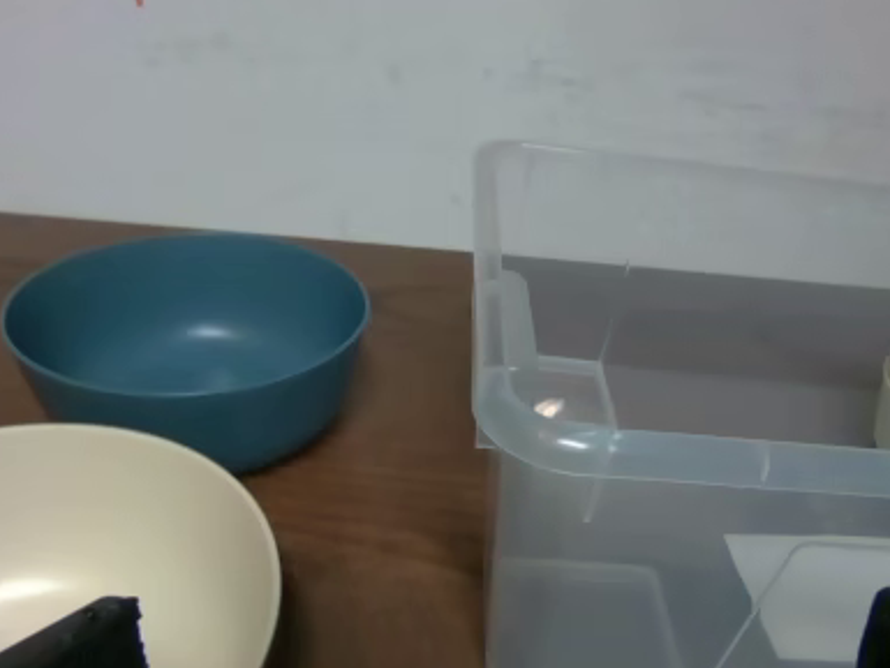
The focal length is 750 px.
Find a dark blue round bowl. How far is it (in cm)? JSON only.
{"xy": [183, 334], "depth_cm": 43.6}
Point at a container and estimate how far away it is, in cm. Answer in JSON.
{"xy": [701, 294], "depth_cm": 45.7}
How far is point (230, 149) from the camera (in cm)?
56.5
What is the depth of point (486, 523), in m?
0.350
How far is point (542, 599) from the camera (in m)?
0.235
